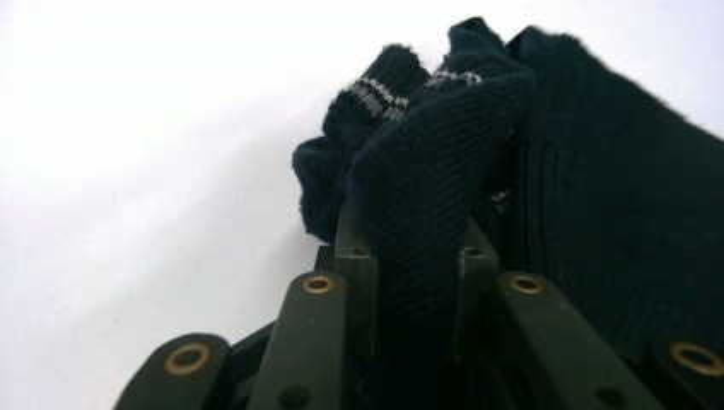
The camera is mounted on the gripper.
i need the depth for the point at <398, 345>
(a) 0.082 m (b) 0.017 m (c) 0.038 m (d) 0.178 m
(a)

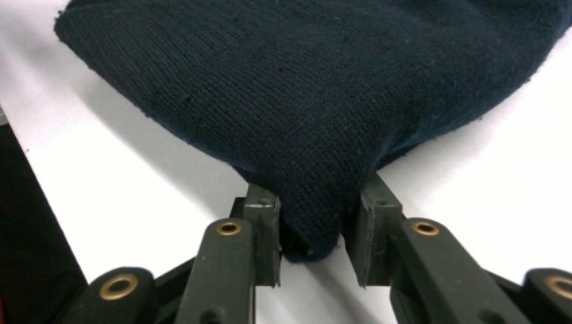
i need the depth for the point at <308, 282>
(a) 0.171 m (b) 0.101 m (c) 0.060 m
(b)

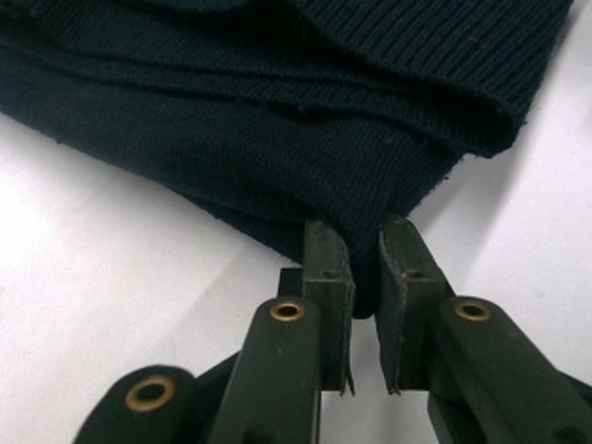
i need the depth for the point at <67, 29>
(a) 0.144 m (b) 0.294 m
(a)

